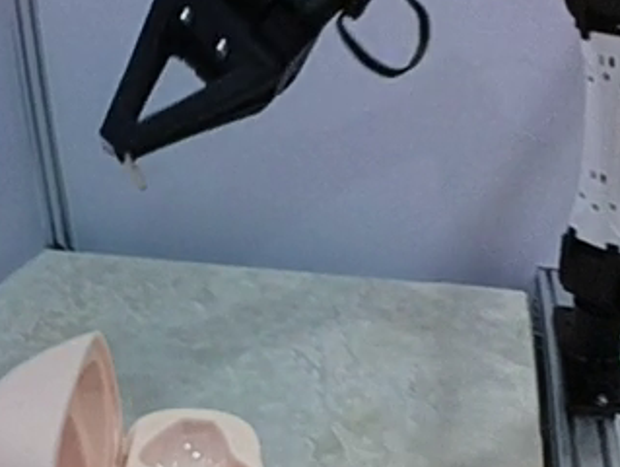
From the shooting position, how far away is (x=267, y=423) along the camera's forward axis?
59.1cm

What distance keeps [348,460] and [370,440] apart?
32 mm

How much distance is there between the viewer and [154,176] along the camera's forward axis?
3.152ft

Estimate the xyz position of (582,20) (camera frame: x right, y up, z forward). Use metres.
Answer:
(0.232, 0.175, 0.508)

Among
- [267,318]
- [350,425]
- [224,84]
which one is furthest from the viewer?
[267,318]

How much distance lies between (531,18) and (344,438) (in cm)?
53.3

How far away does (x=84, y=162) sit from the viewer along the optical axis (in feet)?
3.212

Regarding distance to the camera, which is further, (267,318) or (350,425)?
(267,318)

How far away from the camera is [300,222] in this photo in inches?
36.61

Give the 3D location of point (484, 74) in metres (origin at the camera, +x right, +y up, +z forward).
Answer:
(0.221, 0.194, 0.794)

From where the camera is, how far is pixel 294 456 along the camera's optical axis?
0.549 meters

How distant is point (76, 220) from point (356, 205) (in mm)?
457

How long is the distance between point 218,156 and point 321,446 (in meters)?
0.486

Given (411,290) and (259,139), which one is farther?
(259,139)

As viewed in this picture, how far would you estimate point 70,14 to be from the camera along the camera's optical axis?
0.890 meters

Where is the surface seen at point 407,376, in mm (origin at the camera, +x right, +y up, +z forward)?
(100, -143, 658)

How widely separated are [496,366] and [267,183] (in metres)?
0.413

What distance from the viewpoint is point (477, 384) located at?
0.644 metres

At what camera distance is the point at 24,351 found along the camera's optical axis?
696mm

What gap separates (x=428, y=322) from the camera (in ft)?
2.497

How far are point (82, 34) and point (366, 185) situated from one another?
0.462 metres

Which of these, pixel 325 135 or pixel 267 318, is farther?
pixel 325 135

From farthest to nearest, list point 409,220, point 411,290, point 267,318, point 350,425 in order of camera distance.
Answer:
point 409,220, point 411,290, point 267,318, point 350,425
